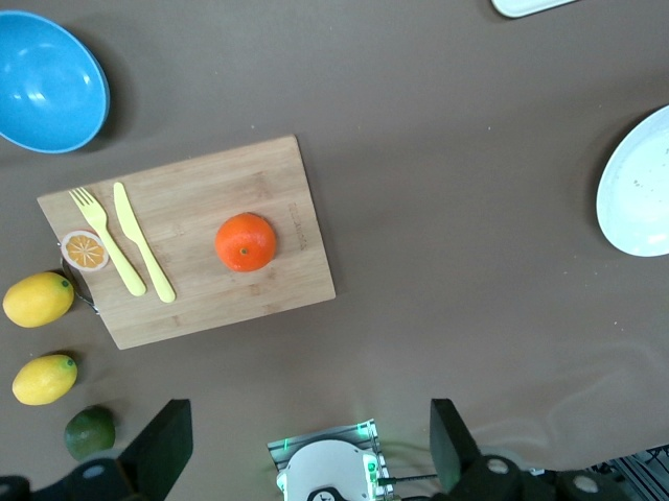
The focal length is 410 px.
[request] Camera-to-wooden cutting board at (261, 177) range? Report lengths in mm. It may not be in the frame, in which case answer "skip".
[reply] 517
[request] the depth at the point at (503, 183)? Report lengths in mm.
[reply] 567
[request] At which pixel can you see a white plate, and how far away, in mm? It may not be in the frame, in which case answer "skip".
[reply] (638, 187), 587 mm
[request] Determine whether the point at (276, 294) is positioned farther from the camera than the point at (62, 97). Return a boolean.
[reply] true
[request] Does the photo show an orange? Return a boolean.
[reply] true
